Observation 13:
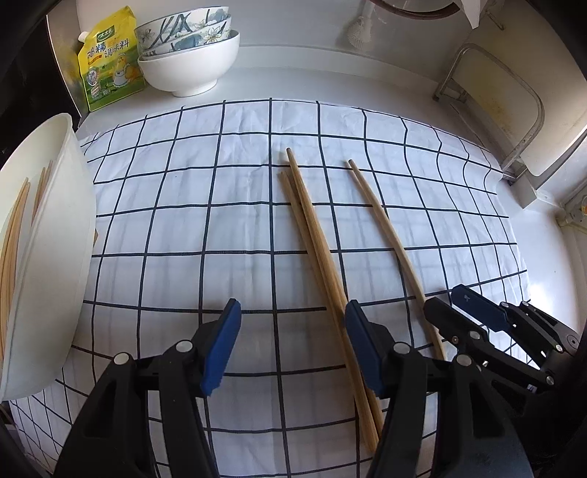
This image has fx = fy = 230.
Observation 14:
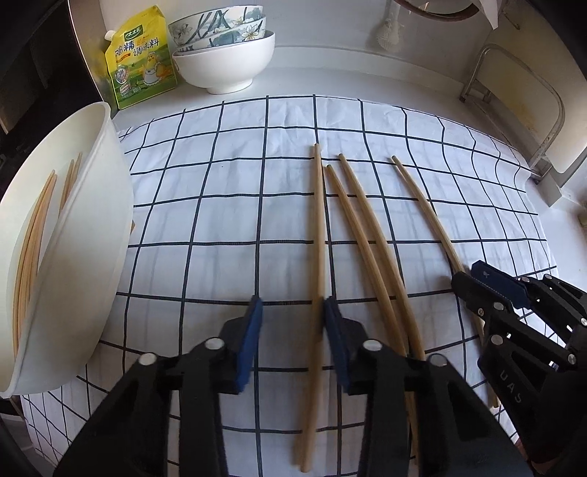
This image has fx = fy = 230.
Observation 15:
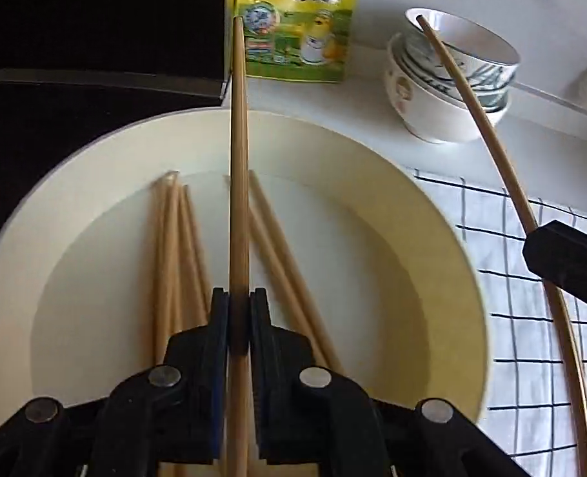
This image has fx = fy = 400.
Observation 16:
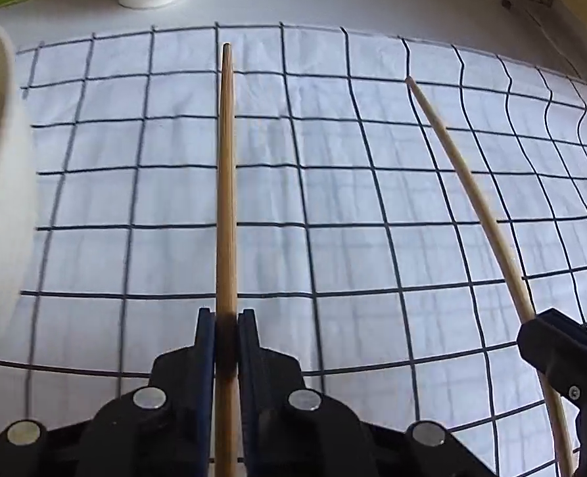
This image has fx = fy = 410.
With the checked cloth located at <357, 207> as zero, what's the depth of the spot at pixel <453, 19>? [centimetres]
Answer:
14 cm.
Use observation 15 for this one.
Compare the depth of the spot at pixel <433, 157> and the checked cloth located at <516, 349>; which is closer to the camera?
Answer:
The checked cloth located at <516, 349>.
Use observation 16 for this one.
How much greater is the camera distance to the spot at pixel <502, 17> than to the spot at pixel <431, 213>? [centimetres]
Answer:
17 cm.
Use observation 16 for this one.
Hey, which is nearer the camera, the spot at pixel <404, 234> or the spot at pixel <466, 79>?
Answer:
The spot at pixel <404, 234>.
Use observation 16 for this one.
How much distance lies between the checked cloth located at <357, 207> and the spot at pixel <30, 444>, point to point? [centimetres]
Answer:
20 cm.
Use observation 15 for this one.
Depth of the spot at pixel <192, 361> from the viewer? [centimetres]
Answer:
9 cm.
